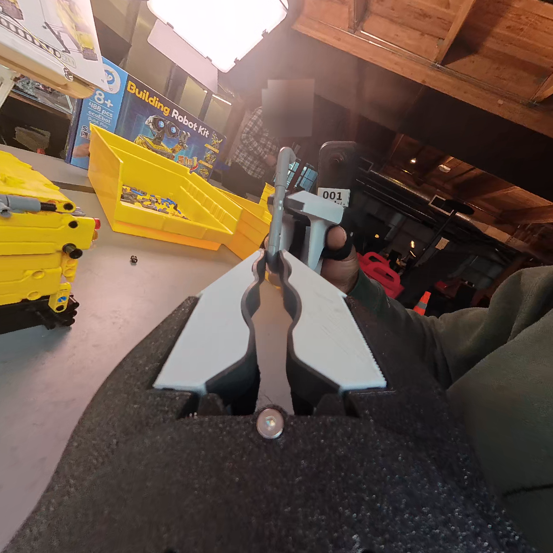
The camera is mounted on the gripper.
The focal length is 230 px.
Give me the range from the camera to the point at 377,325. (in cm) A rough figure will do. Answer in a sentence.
Along the camera's viewing axis, the point at 377,325 is 8 cm out.
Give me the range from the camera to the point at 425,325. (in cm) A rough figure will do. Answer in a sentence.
Along the camera's viewing axis, the point at 425,325 is 36 cm out.
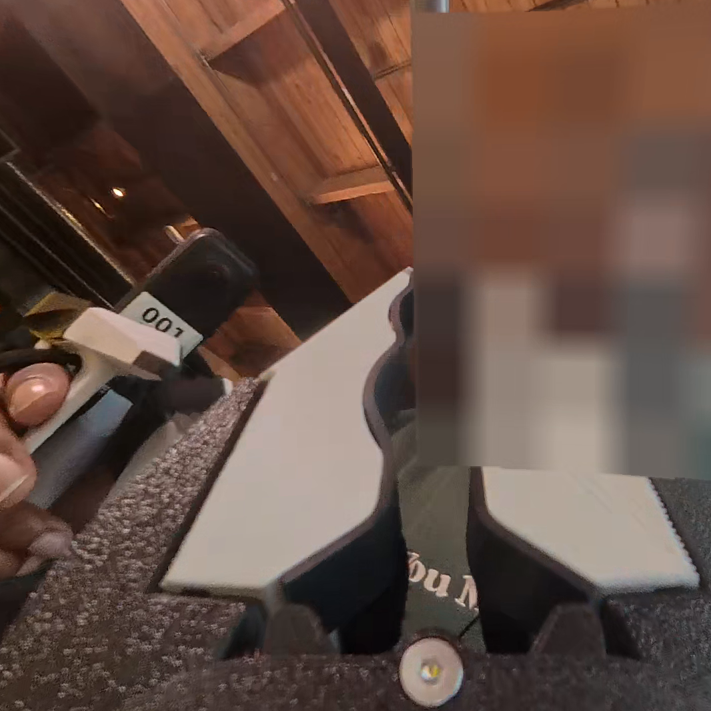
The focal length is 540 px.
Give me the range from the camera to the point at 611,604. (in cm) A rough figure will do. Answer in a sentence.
Along the camera's viewing axis, the point at 611,604 is 6 cm out.
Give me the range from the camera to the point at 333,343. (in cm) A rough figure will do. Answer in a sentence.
Along the camera's viewing axis, the point at 333,343 is 11 cm out.
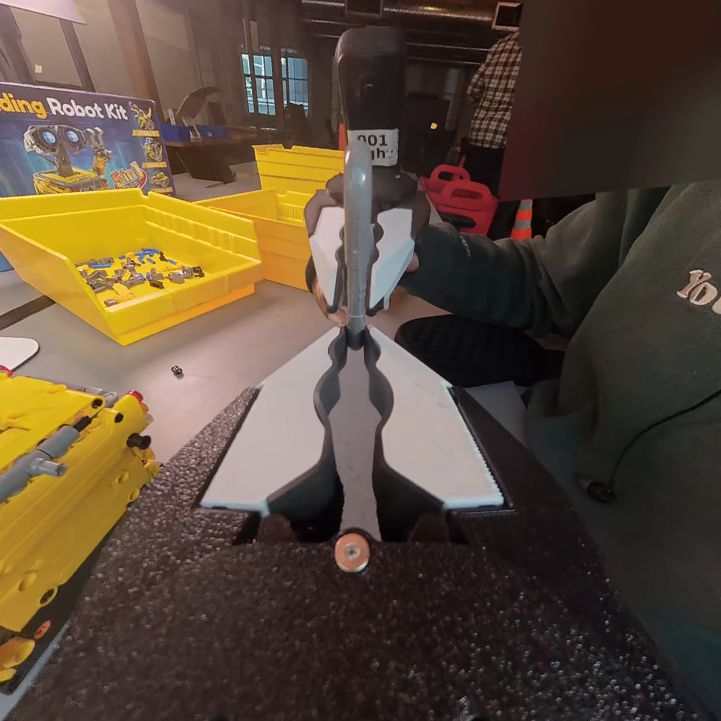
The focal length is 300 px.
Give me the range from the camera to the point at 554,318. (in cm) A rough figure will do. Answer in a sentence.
Along the camera's viewing axis, the point at 554,318 is 38 cm out.
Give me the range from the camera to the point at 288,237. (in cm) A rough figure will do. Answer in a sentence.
Along the camera's viewing axis, the point at 288,237 is 43 cm out.
